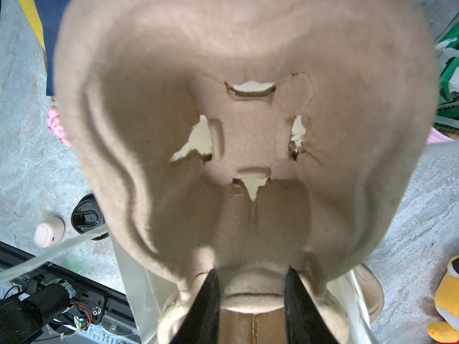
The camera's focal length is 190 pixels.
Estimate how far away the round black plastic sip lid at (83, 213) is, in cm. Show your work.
Real size ≈ 5.6 cm
Edge pixels: (79, 202), (91, 229)
Size in pixels = √((91 - 79)² + (229 - 202)²) = 30 px
Depth = focal length × real size / size in pixels = 190 × 5.6 / 30 = 35.5 cm
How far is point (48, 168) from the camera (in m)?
0.415
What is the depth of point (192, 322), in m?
0.061
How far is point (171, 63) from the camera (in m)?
0.059
